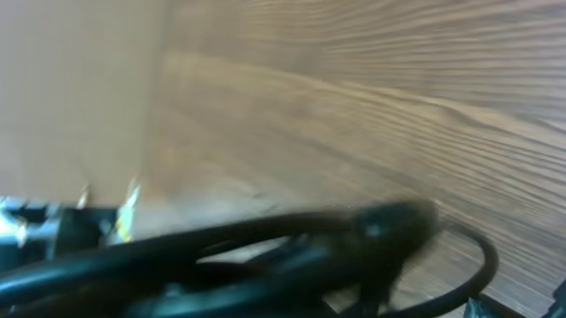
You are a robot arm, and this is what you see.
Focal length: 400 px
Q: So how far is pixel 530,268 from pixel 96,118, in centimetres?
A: 78
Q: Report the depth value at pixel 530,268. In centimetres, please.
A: 27
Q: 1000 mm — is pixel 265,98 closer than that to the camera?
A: Yes
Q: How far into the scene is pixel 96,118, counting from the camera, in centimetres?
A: 80
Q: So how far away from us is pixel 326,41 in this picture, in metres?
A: 0.46
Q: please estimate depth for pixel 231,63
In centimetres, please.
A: 62
